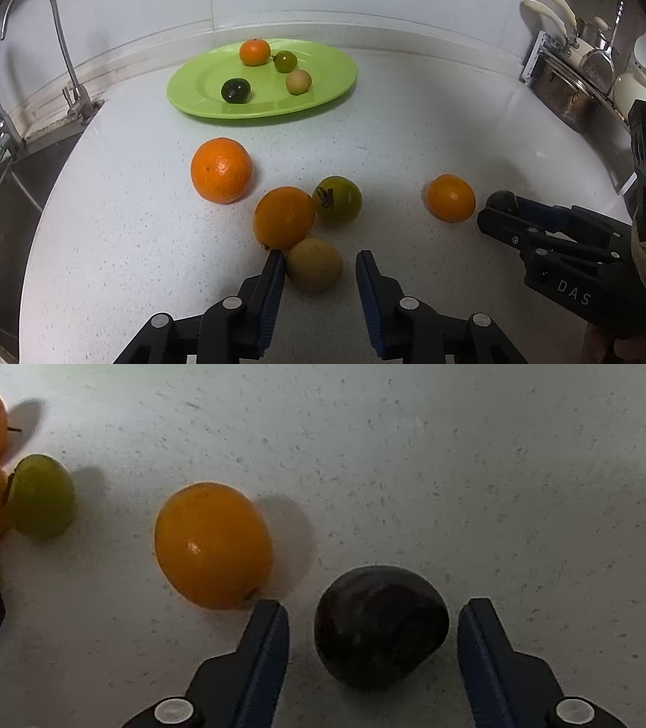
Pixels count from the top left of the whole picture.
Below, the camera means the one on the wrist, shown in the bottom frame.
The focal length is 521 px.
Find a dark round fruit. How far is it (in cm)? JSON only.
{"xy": [380, 627], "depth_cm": 10.7}
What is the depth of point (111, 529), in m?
0.16
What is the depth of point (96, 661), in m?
0.13
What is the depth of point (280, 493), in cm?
16.5
